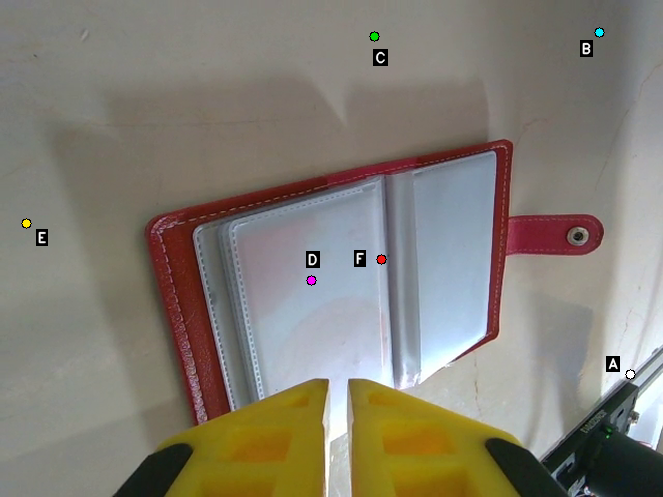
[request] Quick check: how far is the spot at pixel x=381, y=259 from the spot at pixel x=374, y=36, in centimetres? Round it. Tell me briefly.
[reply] approx 8 centimeters
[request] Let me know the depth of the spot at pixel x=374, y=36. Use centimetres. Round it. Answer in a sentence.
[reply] I'd estimate 13 centimeters.
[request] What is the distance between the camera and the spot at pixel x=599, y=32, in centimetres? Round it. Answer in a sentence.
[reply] Its depth is about 22 centimeters.
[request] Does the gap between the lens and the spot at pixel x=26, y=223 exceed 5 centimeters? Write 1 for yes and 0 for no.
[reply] 1
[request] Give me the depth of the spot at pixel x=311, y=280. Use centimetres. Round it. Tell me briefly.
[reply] Around 13 centimeters.
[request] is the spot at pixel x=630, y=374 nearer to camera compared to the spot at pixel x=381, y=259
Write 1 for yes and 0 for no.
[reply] 0
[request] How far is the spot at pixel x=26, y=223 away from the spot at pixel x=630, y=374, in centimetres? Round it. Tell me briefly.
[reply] ~52 centimeters
